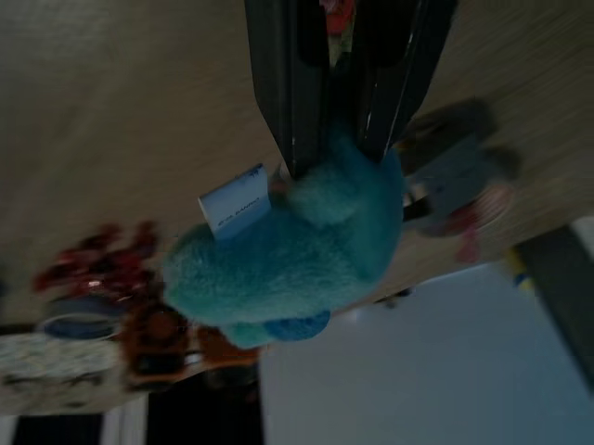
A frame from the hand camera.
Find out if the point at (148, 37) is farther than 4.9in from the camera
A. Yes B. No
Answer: A. Yes
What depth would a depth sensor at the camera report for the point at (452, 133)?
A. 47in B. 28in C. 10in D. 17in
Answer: C. 10in
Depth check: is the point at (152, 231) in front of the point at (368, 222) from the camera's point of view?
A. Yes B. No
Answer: B. No
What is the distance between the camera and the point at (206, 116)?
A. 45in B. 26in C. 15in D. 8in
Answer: D. 8in
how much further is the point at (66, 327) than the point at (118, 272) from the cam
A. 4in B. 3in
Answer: B. 3in
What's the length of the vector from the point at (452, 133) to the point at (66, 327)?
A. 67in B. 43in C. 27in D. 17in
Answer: D. 17in
